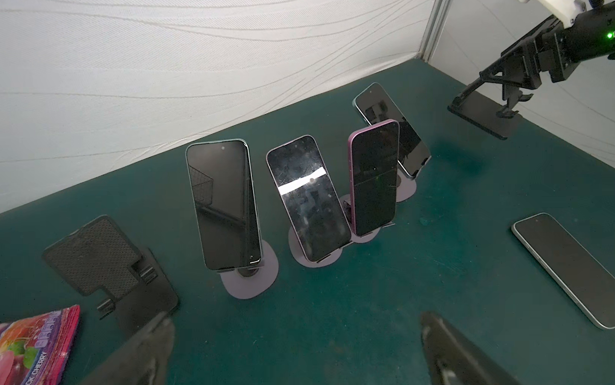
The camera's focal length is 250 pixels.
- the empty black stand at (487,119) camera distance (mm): 488
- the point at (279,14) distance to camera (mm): 473
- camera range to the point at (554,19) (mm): 356
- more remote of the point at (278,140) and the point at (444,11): point at (444,11)
